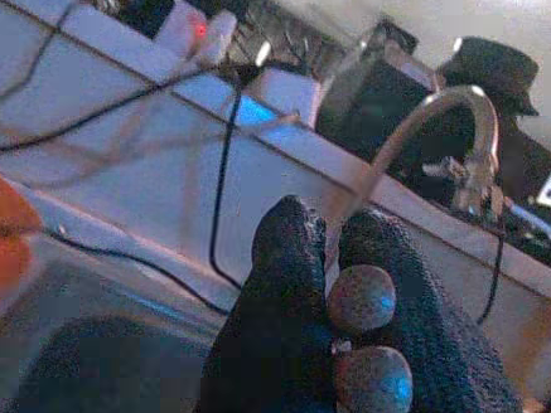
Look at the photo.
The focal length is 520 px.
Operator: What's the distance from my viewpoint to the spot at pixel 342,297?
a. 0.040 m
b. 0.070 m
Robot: b.
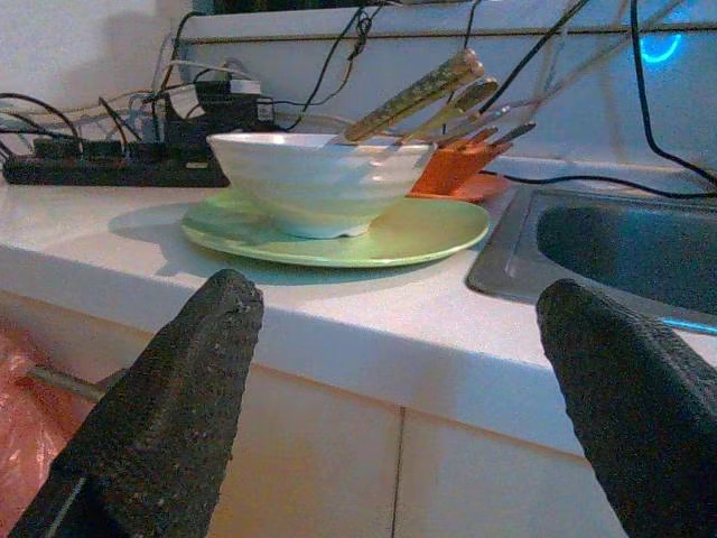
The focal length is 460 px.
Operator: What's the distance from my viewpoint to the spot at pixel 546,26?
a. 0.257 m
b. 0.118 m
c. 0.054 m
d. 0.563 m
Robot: d.
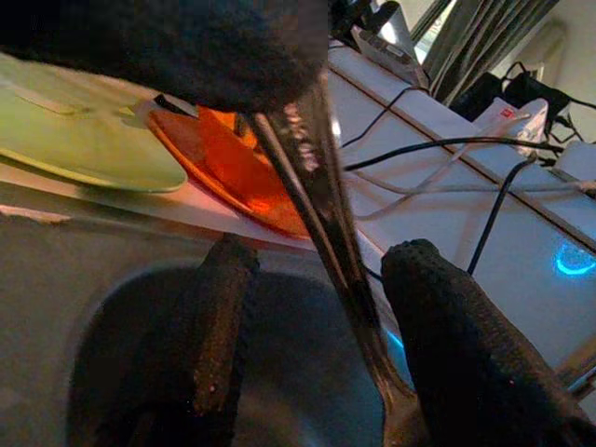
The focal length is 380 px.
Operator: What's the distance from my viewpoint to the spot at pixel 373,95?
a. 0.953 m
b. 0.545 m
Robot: b.
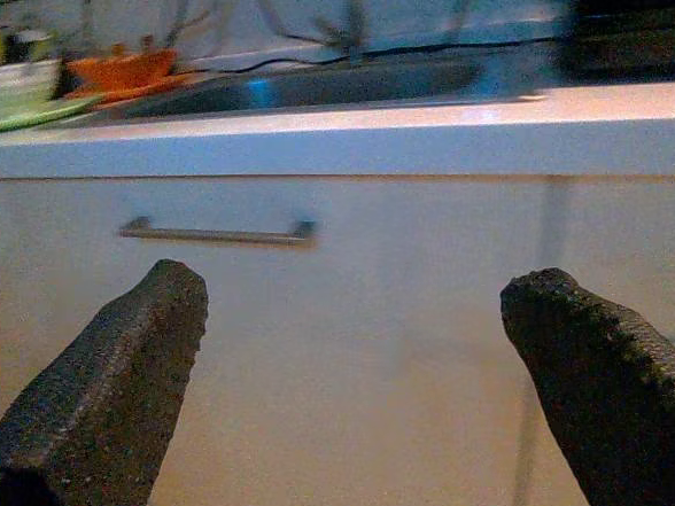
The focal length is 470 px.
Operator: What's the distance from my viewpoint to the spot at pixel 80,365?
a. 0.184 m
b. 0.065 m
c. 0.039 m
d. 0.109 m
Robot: b.
